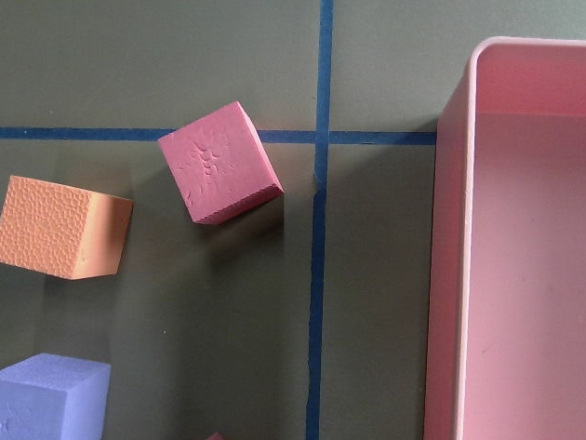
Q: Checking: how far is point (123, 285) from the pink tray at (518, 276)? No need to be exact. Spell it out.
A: Thirty centimetres
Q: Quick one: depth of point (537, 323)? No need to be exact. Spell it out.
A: Thirty-two centimetres
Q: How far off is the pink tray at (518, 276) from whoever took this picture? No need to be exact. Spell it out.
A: Thirty-two centimetres
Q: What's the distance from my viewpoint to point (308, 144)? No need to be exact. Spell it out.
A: Thirty-four centimetres
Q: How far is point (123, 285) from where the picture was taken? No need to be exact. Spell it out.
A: Thirty-five centimetres
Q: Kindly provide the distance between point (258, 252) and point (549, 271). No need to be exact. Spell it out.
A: Twenty-two centimetres
